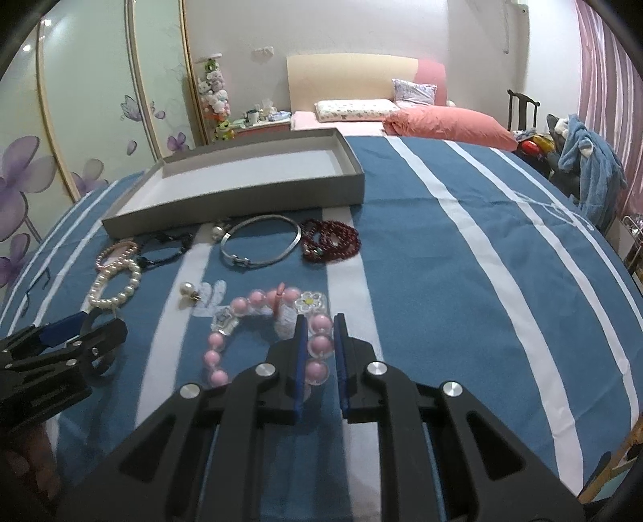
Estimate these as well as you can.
Which is more close to camera, point (376,109) or the blue-and-white striped worktop at (442,281)?
(A) the blue-and-white striped worktop at (442,281)
(B) point (376,109)
=> A
Tell me the distance from the viewpoint to point (377,331).
(A) 0.15 m
(B) 0.25 m
=> A
In three-dimensional space, how far apart are point (254,74) and the blue-and-white striped worktop at (442,281)?
(A) 1.33 m
(B) 2.33 m
=> B
I want to know how far point (254,74) is from the camera.
(A) 0.33 m
(B) 0.97 m
(C) 0.57 m
(D) 1.65 m
=> D
point (127,339) or point (218,217) nearer to camera
(A) point (127,339)
(B) point (218,217)
=> A
I'd like the distance from the camera to point (487,93).
(A) 3.50 m
(B) 1.72 m
=> B
What's the distance from my viewpoint to point (427,144)?
(A) 1.02 m
(B) 0.64 m
(C) 0.25 m
(D) 0.40 m
=> D
